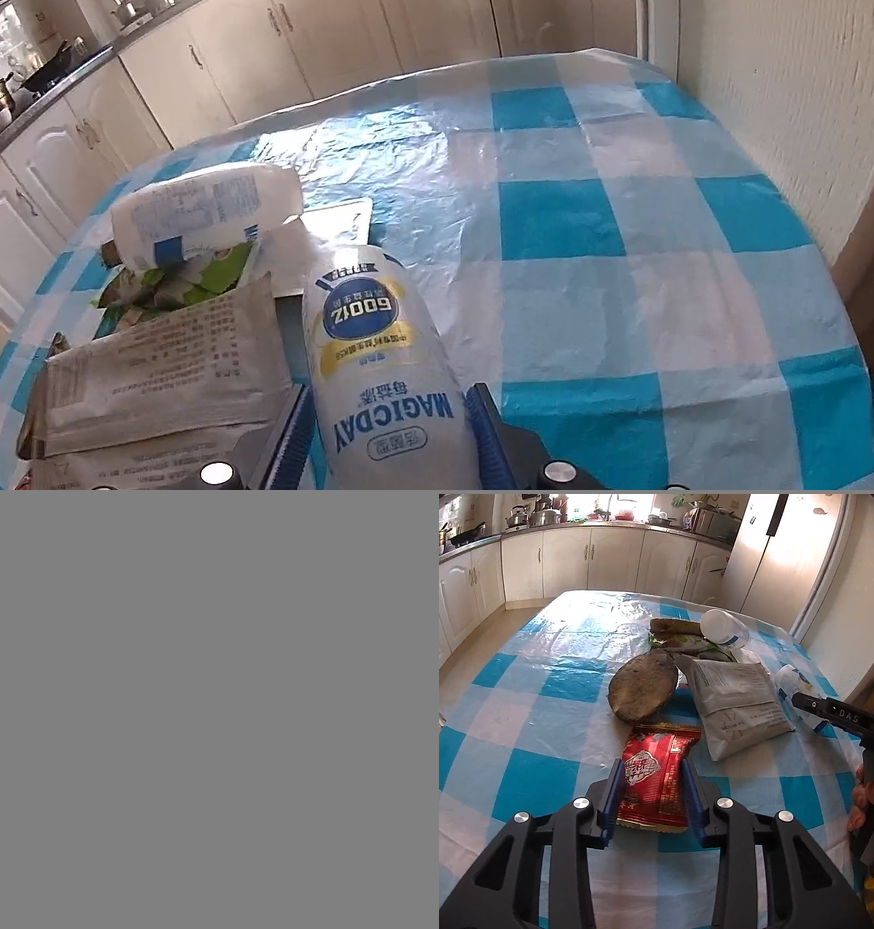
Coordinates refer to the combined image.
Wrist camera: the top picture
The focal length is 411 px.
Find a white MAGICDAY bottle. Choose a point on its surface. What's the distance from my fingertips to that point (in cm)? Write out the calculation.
Where the fingertips would meet: at (397, 405), depth ≈ 12.9 cm
White MAGICDAY bottle: at (387, 378), depth ≈ 10.1 cm
Forward = object depth - fingertip depth = 10.1 - 12.9 = -2.8 cm
Right of the fingertips ≈ -0.3 cm
Down from the fingertips ≈ -1.5 cm
Distance = sqrt(forward^2 + right^2 + down^2) = sqrt((-2.8)^2 + (-0.3)^2 + (-1.5)^2) = 3.2 cm
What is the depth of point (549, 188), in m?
0.190
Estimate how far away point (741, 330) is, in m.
0.114
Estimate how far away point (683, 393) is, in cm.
11.0
